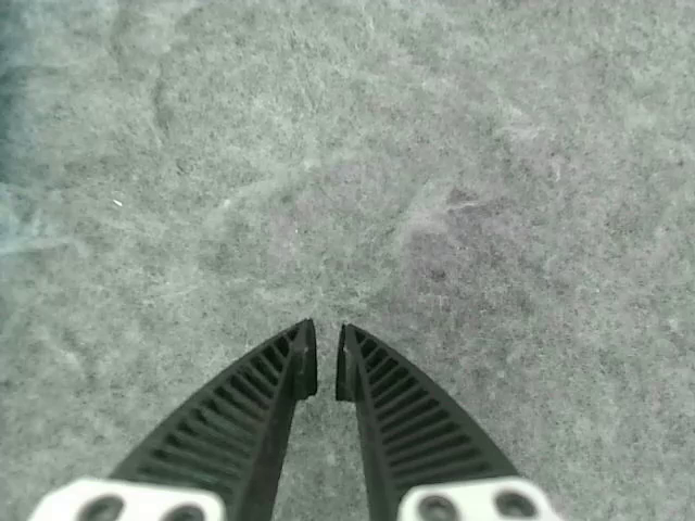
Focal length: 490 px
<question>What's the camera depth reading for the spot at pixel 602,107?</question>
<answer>About 19.9 cm</answer>
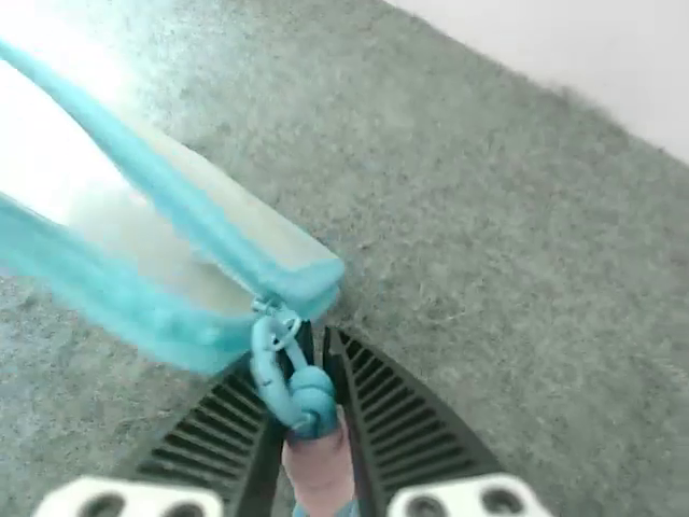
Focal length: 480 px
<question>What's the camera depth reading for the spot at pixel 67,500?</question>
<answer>About 7.0 cm</answer>
